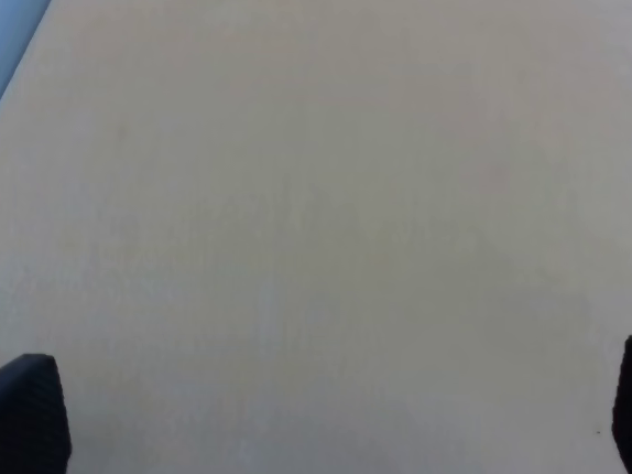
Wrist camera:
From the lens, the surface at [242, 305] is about 39.4 cm away.
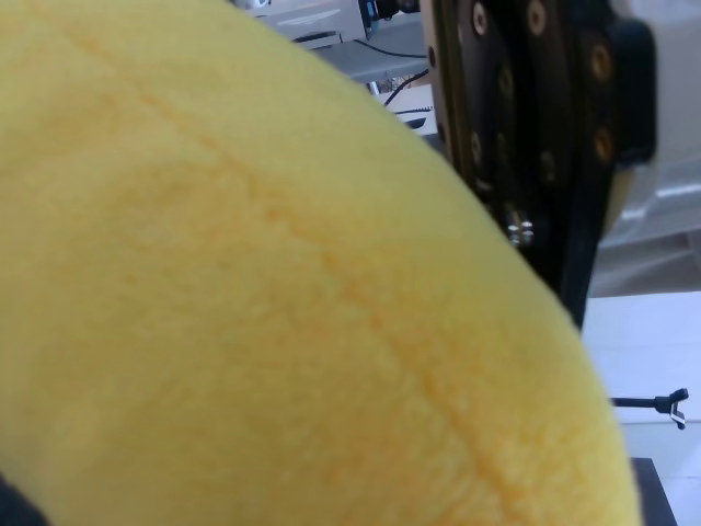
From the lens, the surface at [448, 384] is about 7.6 cm away.
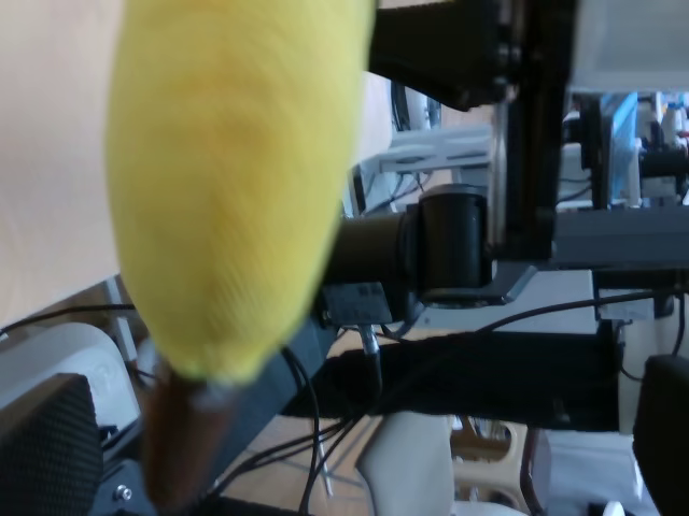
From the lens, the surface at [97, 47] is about 44.5 cm away.
